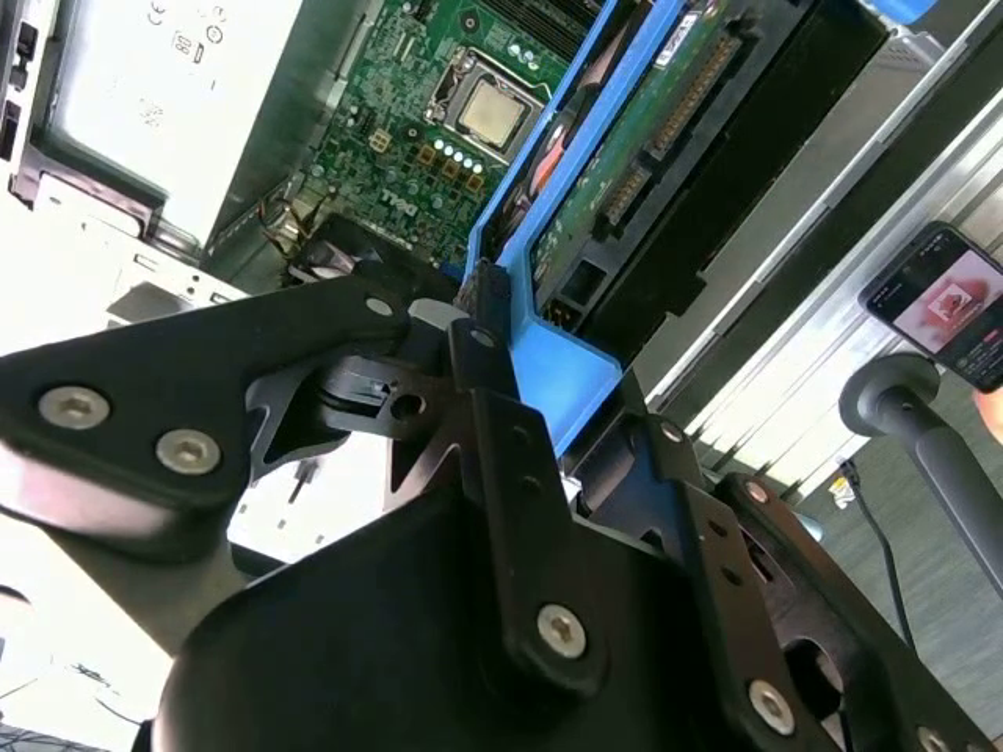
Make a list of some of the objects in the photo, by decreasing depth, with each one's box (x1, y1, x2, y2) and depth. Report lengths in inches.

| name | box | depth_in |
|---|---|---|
| black metal pole | [874, 387, 1003, 597] | 18.2 |
| green motherboard | [312, 0, 567, 268] | 15.4 |

